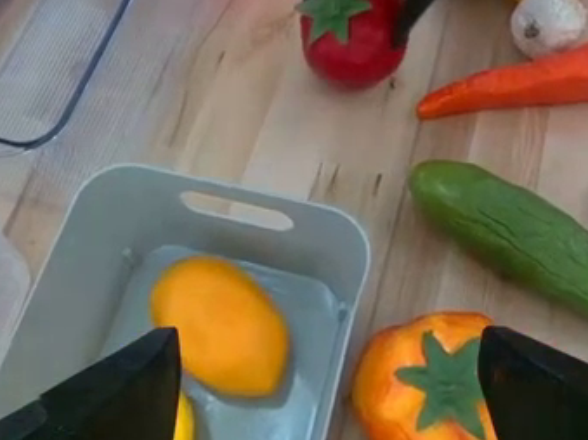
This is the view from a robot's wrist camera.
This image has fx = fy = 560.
Distance between end-effector fingertips and the orange-yellow fruit seen at <217, 323>? Answer: Something like 15.5 centimeters.
Gripper needs to face the orange pepper seen at <427, 395>. What's the shift across and up/down? Answer: Shift it 5.4 centimeters right and 8.2 centimeters down.
What is the forward (approach-axis) distance from the jaw tips to the orange pepper seen at <427, 395>? Answer: 11.0 centimeters forward.
